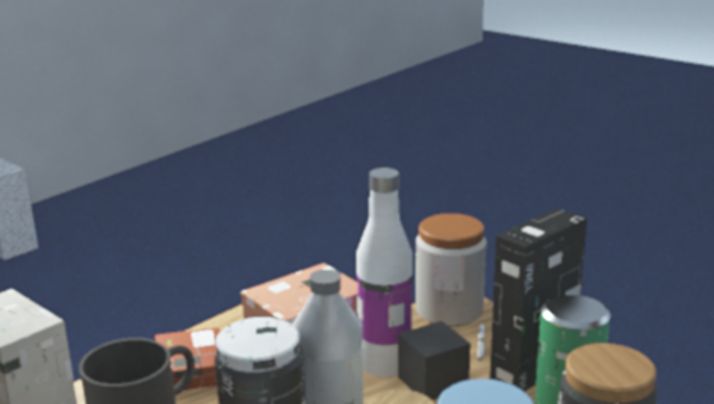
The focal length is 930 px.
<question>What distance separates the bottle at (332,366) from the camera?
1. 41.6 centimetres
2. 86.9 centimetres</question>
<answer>2</answer>
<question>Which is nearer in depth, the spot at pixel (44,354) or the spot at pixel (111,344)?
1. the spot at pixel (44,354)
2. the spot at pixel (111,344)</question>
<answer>1</answer>
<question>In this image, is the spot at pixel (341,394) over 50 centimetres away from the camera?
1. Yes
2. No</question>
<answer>1</answer>
